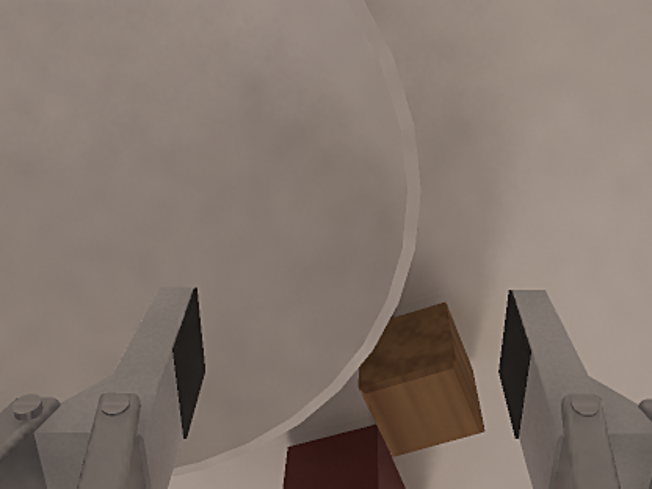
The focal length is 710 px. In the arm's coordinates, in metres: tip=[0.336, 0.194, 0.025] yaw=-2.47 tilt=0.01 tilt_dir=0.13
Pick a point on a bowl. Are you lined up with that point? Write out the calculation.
Bowl: pixel (113, 116)
Going straight down, the gripper lands at: (354, 272)
Error right in the image ≈ -0.066 m
Error up in the image ≈ 0.033 m
Image right, in the arm's axes = (cos(yaw), sin(yaw)) = (cos(-2.47), sin(-2.47)) = (-0.783, -0.622)
Image up, in the arm's axes = (-sin(yaw), cos(yaw)) = (0.622, -0.783)
Move = error right × image right + error up × image up = -0.066 × (-0.783, -0.622) + 0.033 × (0.622, -0.783) = (0.072, 0.015) m
Target = tip + move = (0.336, 0.194) + (0.072, 0.015) = (0.408, 0.209) m
Length of the move = √(0.072² + 0.015²) = 0.074 m
Lined up (within 0.02 m)? 0.074 ≥ 0.02, so no
